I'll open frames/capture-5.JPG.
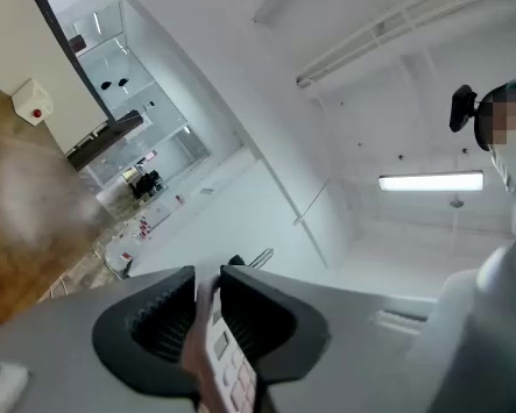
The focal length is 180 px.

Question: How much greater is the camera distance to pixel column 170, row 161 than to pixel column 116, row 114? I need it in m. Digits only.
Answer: 1.37

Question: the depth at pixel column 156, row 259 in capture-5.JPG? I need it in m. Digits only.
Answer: 1.55

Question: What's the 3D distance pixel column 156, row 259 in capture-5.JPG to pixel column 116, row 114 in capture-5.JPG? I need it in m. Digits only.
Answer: 3.05

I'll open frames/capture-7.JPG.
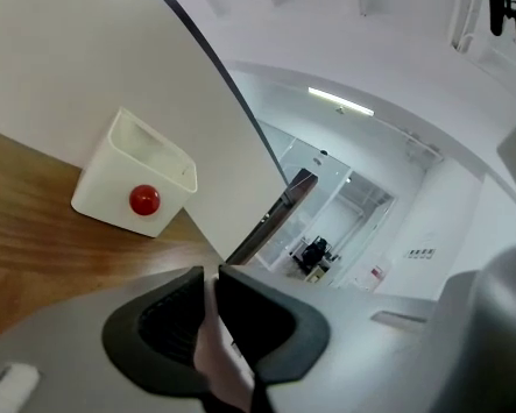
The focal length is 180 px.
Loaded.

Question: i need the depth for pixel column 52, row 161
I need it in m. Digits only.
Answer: 0.11

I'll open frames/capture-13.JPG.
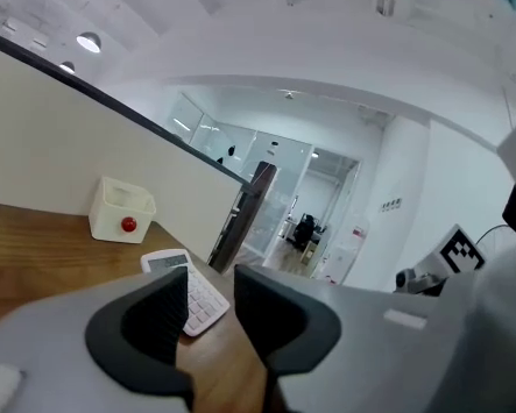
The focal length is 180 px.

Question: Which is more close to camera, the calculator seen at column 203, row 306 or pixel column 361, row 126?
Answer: calculator seen at column 203, row 306

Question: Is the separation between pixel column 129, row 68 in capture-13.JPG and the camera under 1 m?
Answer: no

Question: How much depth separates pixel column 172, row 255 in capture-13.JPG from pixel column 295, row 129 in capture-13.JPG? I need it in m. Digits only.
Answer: 2.93

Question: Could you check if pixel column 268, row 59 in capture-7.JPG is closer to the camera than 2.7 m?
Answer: yes

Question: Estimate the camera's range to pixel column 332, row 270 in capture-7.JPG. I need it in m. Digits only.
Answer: 3.22

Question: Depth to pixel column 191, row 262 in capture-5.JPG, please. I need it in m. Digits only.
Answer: 1.73

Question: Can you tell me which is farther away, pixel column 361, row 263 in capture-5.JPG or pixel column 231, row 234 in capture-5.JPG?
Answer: pixel column 361, row 263 in capture-5.JPG

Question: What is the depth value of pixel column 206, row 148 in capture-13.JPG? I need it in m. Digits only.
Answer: 3.87

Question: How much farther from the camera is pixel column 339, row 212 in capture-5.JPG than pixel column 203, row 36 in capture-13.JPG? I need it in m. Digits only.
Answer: 1.25

